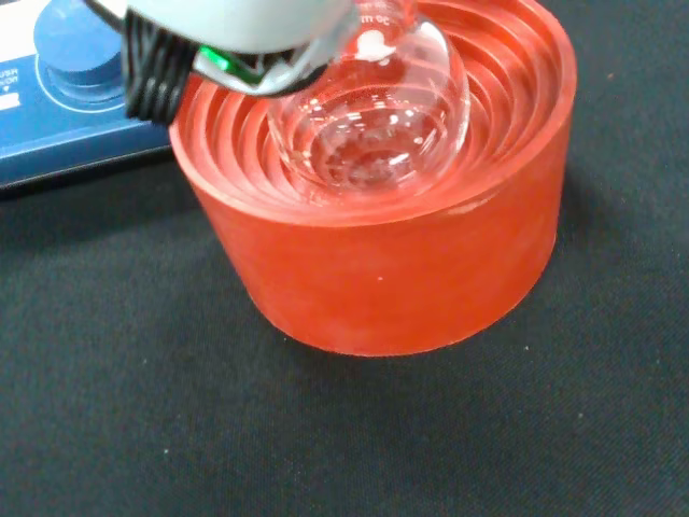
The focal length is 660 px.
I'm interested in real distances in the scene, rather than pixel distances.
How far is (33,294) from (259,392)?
0.265ft

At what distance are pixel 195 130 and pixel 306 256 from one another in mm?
47

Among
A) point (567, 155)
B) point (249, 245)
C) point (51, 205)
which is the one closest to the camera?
point (249, 245)

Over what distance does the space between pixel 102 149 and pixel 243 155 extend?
0.066m

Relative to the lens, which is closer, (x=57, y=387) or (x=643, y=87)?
(x=57, y=387)

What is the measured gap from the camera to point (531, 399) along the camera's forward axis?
0.151m

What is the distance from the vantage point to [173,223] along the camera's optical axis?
0.205 meters

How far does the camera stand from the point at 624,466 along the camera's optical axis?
0.455ft

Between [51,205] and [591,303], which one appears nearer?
[591,303]

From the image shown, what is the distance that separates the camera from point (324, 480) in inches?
5.77

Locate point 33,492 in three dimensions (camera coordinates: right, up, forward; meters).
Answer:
(-0.074, -0.055, 0.156)

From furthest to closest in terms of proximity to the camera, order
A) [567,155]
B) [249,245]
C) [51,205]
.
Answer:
[51,205] > [567,155] > [249,245]

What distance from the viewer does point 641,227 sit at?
17.7 cm

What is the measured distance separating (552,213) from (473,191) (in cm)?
4.2

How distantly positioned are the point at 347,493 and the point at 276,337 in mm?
46

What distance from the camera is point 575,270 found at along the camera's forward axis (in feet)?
0.561

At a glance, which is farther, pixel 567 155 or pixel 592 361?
pixel 567 155

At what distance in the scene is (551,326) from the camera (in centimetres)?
16.2

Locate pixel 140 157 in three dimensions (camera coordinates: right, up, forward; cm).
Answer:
(-6.8, 3.3, 21.7)

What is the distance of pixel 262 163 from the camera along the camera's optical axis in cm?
16.7

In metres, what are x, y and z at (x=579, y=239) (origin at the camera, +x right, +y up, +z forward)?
(0.062, 0.005, 0.177)

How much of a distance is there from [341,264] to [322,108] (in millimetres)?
41

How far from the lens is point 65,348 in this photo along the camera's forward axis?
0.181m
